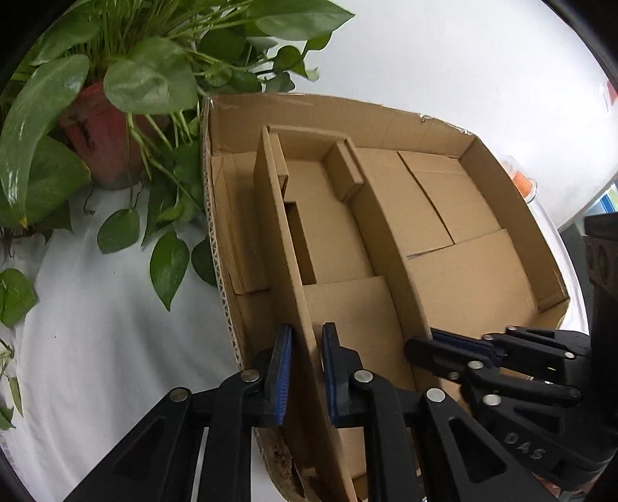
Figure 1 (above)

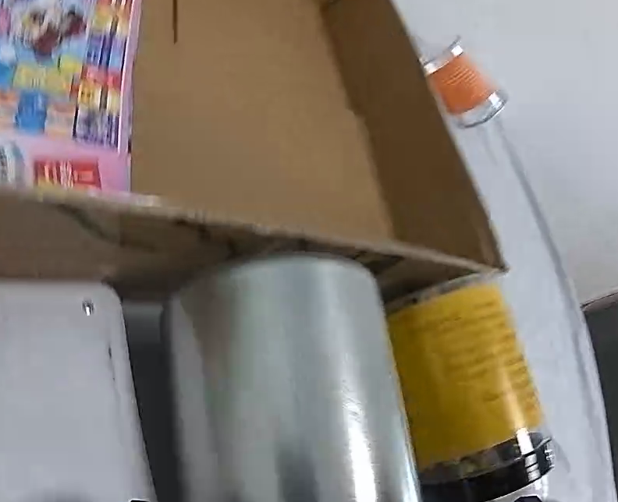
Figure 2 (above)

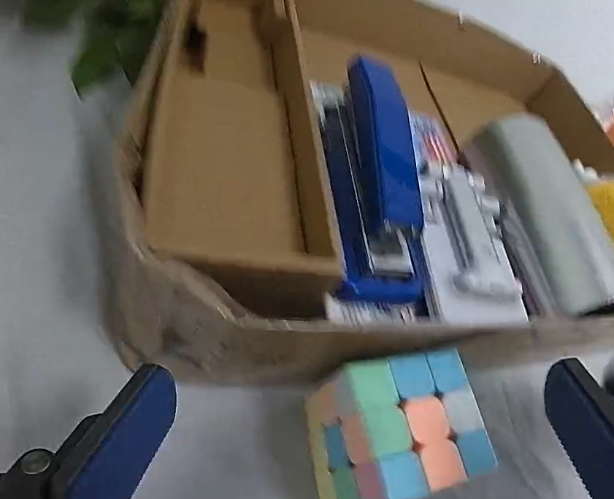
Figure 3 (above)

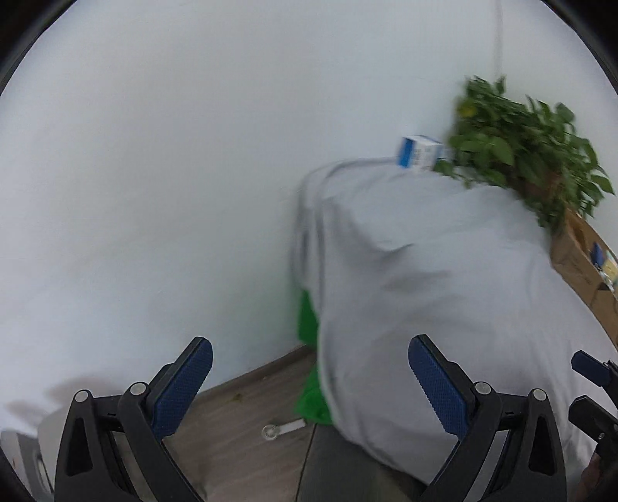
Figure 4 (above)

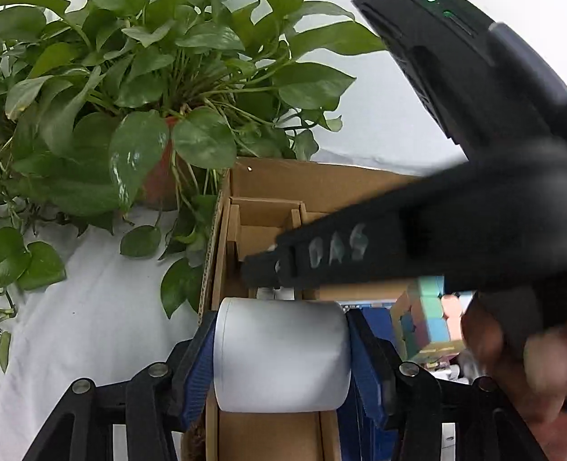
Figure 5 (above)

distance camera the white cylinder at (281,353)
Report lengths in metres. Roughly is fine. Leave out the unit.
0.10

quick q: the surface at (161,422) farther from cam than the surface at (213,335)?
no

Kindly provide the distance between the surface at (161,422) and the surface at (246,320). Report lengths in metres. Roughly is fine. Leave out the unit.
0.06

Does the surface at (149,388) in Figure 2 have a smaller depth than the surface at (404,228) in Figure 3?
yes

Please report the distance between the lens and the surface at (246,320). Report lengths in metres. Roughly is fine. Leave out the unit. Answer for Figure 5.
0.10

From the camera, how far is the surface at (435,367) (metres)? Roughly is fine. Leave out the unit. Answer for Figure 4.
0.08

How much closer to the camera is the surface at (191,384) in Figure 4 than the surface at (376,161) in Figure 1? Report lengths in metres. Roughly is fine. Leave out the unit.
0.17

